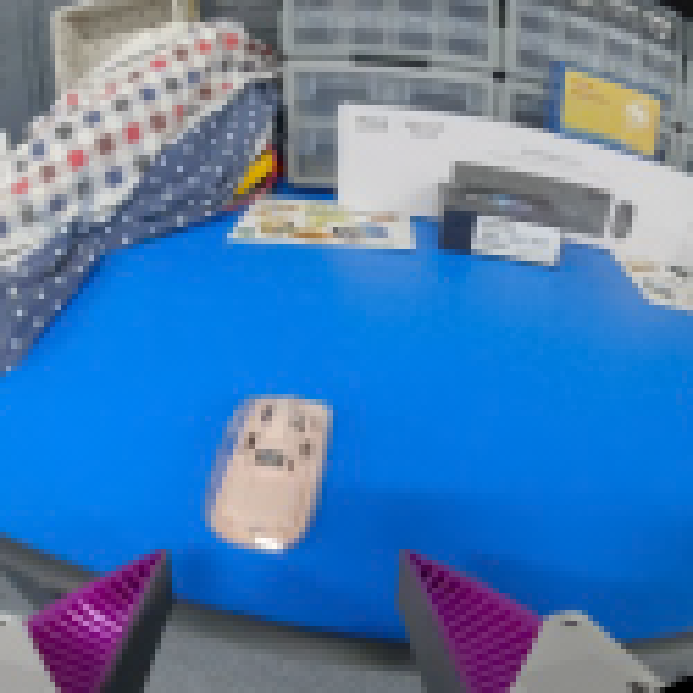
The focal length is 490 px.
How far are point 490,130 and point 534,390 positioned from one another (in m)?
0.351

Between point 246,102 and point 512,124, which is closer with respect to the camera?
point 512,124

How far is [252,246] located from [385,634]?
0.432 metres

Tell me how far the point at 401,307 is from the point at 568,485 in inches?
8.58

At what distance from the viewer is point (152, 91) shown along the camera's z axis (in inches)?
19.07

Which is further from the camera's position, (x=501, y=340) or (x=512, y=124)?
(x=512, y=124)

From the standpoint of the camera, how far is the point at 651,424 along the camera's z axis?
0.317 meters

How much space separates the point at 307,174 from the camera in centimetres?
66.1

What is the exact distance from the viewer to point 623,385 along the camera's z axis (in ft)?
1.164

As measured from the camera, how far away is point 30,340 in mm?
354

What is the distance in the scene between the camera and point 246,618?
19.9cm

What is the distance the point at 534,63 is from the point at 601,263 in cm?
27.5

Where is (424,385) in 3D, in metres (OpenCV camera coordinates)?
(0.056, 0.027, 0.345)

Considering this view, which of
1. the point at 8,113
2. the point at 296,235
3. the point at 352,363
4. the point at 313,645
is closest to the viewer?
the point at 313,645

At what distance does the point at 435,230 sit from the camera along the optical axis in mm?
590

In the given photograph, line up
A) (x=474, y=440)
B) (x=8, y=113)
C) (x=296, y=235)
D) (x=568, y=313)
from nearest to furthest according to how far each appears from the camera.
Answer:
(x=474, y=440) → (x=568, y=313) → (x=296, y=235) → (x=8, y=113)

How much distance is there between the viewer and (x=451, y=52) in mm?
541

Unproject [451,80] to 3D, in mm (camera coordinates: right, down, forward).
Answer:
(149, -348, 559)

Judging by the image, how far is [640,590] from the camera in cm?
20.7

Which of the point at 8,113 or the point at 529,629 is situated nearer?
the point at 529,629

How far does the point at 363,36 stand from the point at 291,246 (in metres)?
0.313

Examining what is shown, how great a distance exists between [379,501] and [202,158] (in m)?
0.463

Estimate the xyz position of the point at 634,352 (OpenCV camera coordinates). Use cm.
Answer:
(27.3, 0.2, 39.6)
